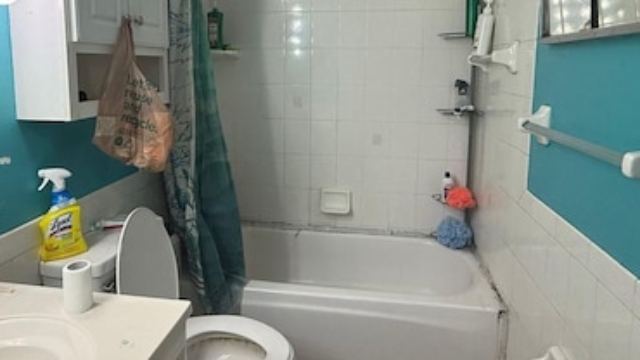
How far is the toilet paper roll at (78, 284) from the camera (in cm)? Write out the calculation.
Endpoints: (75, 259), (80, 313)
True size: about 11.7 cm
Size in pixels = sqrt((80 - 75)^2 + (313 - 259)^2) = 54 px
Focal length: about 470 px
Depth = focal length * true size / size in pixels = 470 * 11.7 / 54 = 101.8 cm
